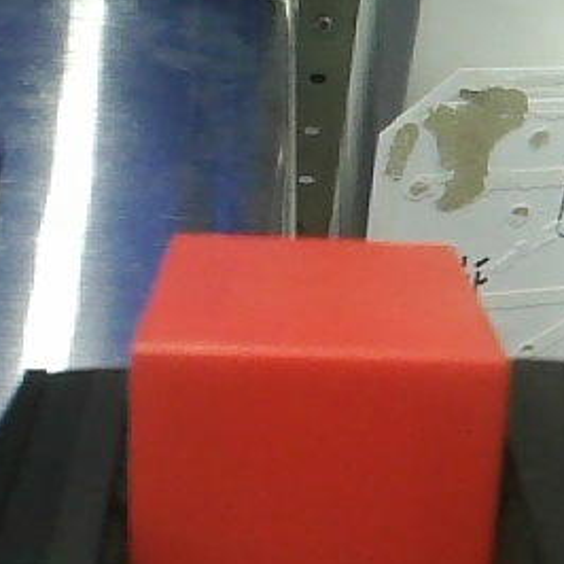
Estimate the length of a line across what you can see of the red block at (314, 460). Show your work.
Real span ~ 3.2 cm
Endpoints: (131, 454), (500, 468)
Span in pixels = sqrt((500 - 131)**2 + (468 - 454)**2) = 369 px
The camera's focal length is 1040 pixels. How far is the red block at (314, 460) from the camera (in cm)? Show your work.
Distance from the camera = focal length * real span / span in pixels = 1040 * 3.2 / 369 = 9.0 cm
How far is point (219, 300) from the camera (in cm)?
9.9
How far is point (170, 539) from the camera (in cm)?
9.0
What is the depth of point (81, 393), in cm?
10.6
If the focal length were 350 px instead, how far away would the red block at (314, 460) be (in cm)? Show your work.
Distance from the camera = focal length * real span / span in pixels = 350 * 3.2 / 369 = 3.0 cm
